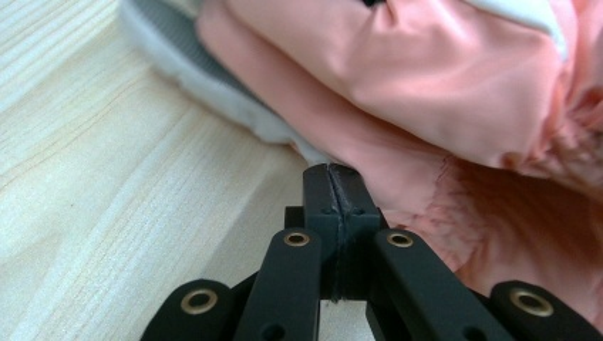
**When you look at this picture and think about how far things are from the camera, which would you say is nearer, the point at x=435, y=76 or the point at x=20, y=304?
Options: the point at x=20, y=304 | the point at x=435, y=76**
the point at x=435, y=76

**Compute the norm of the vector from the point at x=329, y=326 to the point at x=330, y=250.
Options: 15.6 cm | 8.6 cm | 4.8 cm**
4.8 cm

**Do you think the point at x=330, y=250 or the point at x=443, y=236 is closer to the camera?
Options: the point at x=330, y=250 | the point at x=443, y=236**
the point at x=330, y=250

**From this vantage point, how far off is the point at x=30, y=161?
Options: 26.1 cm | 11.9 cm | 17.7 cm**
11.9 cm

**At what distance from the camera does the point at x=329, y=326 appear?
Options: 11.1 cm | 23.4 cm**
11.1 cm

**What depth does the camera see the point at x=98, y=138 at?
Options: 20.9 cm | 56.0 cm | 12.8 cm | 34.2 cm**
12.8 cm

